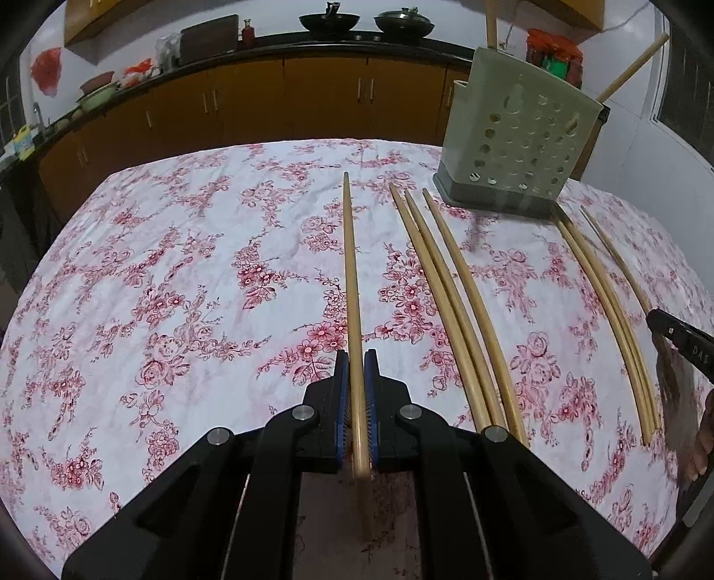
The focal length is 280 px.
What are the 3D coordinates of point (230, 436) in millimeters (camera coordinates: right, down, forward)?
(-36, 42, 65)

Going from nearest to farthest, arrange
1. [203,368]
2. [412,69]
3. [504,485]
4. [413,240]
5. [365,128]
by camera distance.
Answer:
[504,485], [203,368], [413,240], [412,69], [365,128]

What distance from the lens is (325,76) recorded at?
97.8 centimetres

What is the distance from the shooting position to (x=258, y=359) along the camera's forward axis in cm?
13.0

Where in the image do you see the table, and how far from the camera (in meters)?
[178,267], 0.165 meters

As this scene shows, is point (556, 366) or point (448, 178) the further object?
point (448, 178)

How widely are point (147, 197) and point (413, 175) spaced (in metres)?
0.292

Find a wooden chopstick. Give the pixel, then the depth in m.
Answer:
[352,277], 0.162 m

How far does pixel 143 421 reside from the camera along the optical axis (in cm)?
9.8

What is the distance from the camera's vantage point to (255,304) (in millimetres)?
150

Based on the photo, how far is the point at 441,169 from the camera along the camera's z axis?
9.43 inches

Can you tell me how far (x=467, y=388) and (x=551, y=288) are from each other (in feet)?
0.380

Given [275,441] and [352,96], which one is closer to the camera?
[275,441]

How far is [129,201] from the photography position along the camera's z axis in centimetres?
22.3

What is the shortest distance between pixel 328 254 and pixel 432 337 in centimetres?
8.4

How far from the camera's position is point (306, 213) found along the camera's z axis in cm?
20.7

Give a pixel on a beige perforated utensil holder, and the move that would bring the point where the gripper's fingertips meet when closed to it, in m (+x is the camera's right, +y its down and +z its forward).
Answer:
[517,142], offset (0.133, -0.155, 0.044)

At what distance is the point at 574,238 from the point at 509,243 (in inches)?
4.16

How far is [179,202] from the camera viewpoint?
21.7 centimetres

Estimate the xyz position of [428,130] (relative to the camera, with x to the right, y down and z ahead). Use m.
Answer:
(0.372, -0.817, 1.216)
